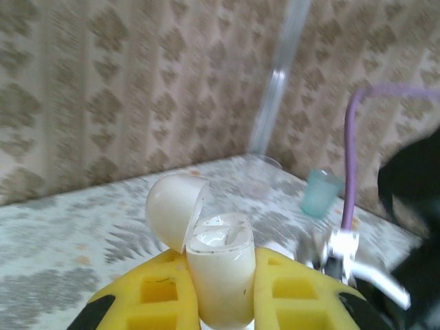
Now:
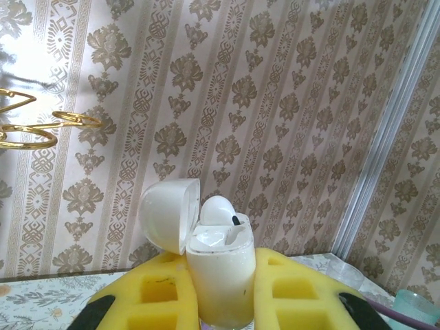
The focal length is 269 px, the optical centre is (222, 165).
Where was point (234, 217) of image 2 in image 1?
on the gripper
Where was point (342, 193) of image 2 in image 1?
[255, 89]
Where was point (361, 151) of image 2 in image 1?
[272, 41]
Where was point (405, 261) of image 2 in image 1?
[315, 149]
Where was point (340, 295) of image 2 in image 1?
on the gripper
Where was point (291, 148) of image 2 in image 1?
[194, 33]
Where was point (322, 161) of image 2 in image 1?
[231, 52]
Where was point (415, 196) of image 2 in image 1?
[323, 85]
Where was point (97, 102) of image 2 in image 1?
out of view
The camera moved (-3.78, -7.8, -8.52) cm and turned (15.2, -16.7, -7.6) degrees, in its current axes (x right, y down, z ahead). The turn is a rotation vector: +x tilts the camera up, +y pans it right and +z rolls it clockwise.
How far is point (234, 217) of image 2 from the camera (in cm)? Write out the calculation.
In image 1: it moves with the camera, so can't triangulate
Depth ≈ 9.1 cm
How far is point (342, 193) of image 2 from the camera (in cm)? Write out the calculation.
In image 1: (255, 89)
Lens distortion: small
Corrected for the turn = (255, 89) rotated by (-15.2, 16.7, 7.6) degrees = (343, 170)
Shift in y = 170 - 193 = -23 px
Pixels from centre = 170 - 165 = 5 px
Depth = (focal length * move down - pixels from centre * move ahead) / shift = (269 * (-7.8) - 5 * (-8.52)) / (-23) = (-2098.2 - (-42.6)) / (-23) = -2055.6 / (-23) = 89.4 cm
